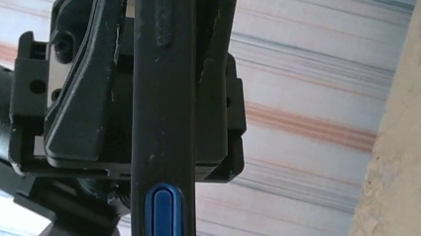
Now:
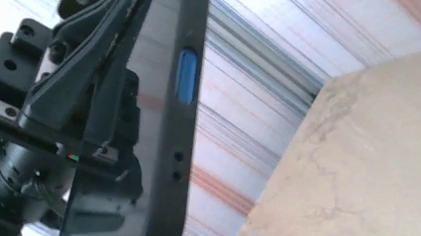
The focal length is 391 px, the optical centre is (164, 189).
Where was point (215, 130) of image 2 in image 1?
[304, 68]
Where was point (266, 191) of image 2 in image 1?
[388, 115]
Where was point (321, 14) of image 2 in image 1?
out of view
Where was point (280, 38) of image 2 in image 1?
out of view
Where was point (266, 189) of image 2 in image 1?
[387, 112]
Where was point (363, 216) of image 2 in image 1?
out of view
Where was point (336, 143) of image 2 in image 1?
out of view
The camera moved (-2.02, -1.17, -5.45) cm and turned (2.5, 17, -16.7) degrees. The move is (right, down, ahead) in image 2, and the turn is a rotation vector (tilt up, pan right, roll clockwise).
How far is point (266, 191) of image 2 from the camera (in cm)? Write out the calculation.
Same point in image 1: (388, 115)
Lens distortion: small
With the camera's turn undone = (388, 115) rotated by (-2.5, -17, 16.7) degrees = (261, 184)
Parallax in y = 184 − 191 = -7 px, too small to triangulate
Depth ≈ 68.7 cm
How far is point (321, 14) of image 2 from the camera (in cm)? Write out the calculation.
Same point in image 1: out of view, so can't triangulate
Depth ≈ 56.8 cm
